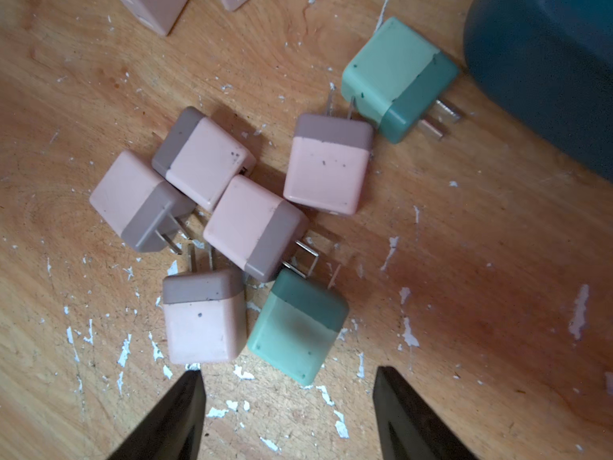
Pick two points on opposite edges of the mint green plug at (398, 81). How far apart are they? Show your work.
Physical size ≈ 4.6 cm
Opposite edges: (361, 49), (428, 107)
Size in pixels = √((428 − 361)² + (107 − 49)²) = 89 px
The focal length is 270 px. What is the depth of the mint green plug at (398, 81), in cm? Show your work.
Depth = focal length × physical size / size in pixels = 270 × 4.6 / 89 = 14.0 cm
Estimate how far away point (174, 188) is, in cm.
16.0
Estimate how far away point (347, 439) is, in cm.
15.9
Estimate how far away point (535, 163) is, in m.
0.151
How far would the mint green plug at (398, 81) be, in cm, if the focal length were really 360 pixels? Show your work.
Depth = focal length × physical size / size in pixels = 360 × 4.6 / 89 = 18.6 cm
